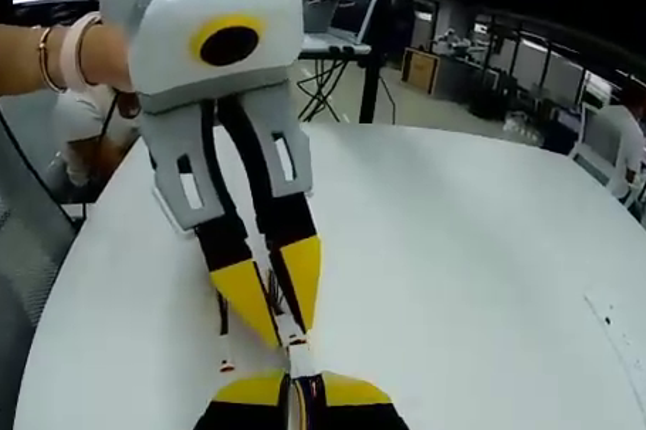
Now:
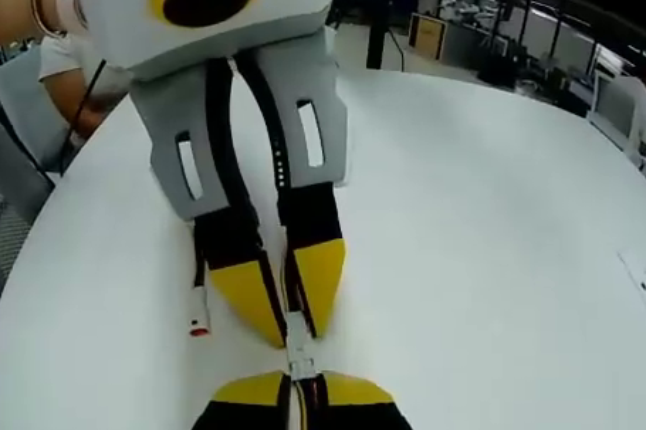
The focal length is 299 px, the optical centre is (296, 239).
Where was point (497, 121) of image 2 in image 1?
[476, 170]
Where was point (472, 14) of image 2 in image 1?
[463, 48]
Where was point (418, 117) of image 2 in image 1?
[402, 173]
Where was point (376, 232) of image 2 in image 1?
[359, 283]
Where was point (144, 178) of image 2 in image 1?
[163, 228]
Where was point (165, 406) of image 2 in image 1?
hidden
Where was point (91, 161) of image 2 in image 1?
[111, 205]
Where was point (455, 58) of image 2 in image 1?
[446, 92]
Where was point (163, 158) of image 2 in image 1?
moved
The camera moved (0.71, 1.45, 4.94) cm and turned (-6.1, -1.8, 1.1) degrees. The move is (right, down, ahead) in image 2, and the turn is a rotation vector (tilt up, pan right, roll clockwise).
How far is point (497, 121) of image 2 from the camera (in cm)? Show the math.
Same point in image 1: (476, 170)
Lens distortion: too large to triangulate
Depth ≈ 35.0 cm
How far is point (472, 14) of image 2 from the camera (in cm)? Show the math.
Same point in image 1: (463, 48)
Lens distortion: too large to triangulate
Depth ≈ 290.6 cm
